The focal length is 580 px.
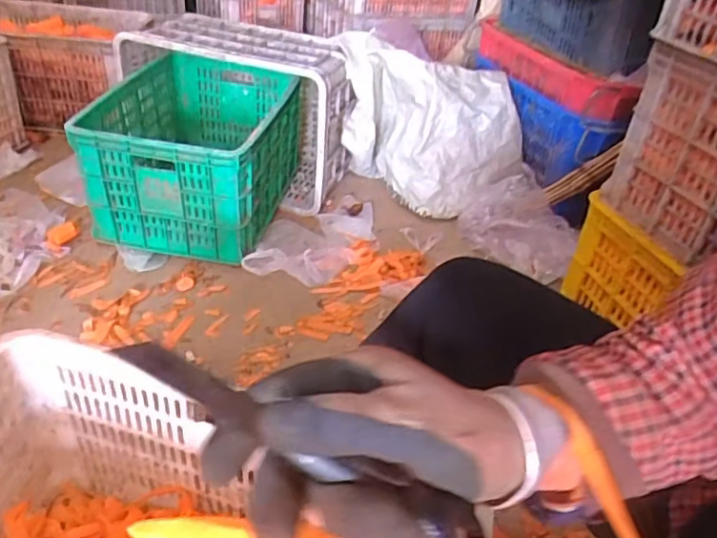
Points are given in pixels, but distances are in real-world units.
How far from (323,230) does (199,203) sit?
0.307 m

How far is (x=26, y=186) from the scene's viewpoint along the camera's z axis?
53.54 inches

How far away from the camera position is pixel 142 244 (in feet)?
3.890

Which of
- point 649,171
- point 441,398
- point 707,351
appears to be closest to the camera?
point 441,398

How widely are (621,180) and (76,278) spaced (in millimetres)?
995

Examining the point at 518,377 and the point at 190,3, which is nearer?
the point at 518,377

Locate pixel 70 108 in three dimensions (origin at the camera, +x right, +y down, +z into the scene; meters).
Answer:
(-0.801, -0.446, 1.602)

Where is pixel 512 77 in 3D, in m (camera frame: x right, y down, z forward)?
(0.387, -0.481, 1.452)

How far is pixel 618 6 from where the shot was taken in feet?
4.037

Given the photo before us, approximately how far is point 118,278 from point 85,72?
75.4cm

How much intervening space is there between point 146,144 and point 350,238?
0.468m

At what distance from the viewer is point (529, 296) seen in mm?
547

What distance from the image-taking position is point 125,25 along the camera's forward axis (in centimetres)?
178.9

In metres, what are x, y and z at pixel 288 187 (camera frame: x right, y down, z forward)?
(-0.174, -0.203, 1.434)

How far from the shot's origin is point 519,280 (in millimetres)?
561

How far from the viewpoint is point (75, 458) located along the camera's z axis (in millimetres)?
720

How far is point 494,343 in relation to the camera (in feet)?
1.703

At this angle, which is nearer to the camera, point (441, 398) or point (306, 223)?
point (441, 398)

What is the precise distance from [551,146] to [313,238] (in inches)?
23.99

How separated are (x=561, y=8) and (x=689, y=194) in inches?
29.52

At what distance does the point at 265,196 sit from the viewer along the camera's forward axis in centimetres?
128.9

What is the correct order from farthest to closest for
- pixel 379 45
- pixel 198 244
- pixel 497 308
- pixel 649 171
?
pixel 379 45, pixel 198 244, pixel 649 171, pixel 497 308

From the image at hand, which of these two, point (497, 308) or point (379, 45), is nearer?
point (497, 308)
